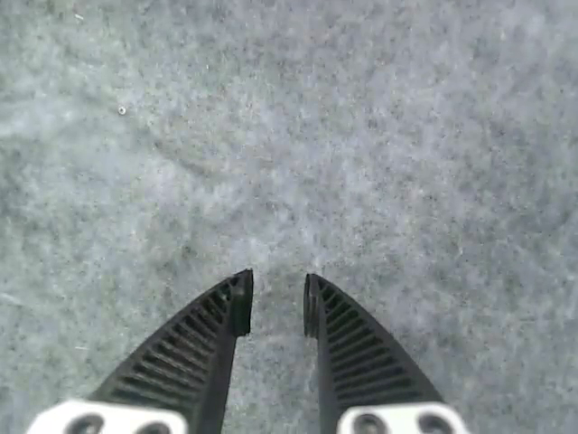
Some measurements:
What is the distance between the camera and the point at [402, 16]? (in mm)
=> about 168 mm
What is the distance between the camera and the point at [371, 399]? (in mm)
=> about 84 mm
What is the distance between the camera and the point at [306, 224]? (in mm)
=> about 151 mm
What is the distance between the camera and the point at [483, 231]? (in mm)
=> about 153 mm
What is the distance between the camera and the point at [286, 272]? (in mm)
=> about 148 mm
